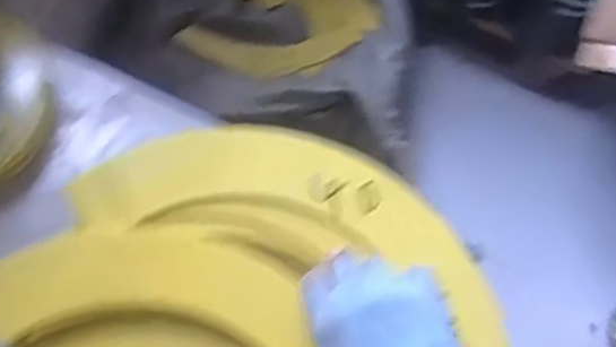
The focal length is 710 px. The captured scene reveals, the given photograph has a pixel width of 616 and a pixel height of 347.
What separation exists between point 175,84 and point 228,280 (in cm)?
76.0

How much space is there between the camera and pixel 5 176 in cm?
58.1

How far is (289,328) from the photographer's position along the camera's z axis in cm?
48.2

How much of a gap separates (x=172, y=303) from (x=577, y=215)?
3.632ft

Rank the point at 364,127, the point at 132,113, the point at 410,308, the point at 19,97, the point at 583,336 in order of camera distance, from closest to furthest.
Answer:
1. the point at 410,308
2. the point at 19,97
3. the point at 132,113
4. the point at 364,127
5. the point at 583,336

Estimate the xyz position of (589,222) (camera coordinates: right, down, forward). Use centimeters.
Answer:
(53.1, 9.2, 140.7)

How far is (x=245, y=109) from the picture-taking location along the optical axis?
3.737ft

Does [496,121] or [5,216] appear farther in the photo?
[496,121]

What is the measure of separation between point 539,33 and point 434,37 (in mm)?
230

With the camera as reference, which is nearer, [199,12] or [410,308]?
[410,308]

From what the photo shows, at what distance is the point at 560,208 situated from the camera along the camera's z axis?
1.43 m

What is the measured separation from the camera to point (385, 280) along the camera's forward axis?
437 mm

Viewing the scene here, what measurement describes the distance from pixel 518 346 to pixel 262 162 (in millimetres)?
1134

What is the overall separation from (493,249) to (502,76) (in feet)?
1.16

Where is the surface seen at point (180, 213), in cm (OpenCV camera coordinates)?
(-9.3, 2.9, 50.8)

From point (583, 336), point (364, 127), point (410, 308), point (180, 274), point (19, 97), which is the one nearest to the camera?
point (410, 308)

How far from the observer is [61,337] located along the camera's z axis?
47.7 centimetres

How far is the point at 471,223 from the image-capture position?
5.000ft

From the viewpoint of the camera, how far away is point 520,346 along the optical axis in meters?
1.49

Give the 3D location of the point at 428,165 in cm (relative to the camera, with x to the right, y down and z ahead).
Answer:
(25.5, -1.7, 154.7)

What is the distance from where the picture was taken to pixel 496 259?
1498 mm

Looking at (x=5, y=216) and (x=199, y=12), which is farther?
(x=199, y=12)

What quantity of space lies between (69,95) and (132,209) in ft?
0.63
